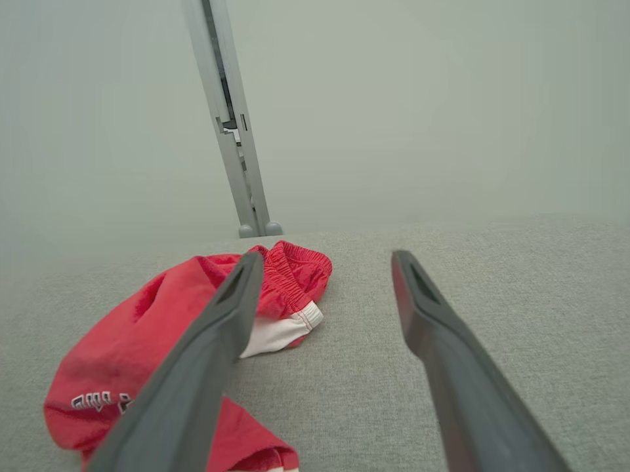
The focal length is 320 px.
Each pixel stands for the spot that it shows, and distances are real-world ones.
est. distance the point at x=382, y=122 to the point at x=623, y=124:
51.2 cm
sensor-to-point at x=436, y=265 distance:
34.3 cm
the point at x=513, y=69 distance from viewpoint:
62.9 cm
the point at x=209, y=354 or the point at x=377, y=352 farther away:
The point at x=377, y=352
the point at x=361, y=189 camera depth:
75.8 cm
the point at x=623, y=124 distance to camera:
66.6 cm
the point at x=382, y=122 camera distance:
68.7 cm
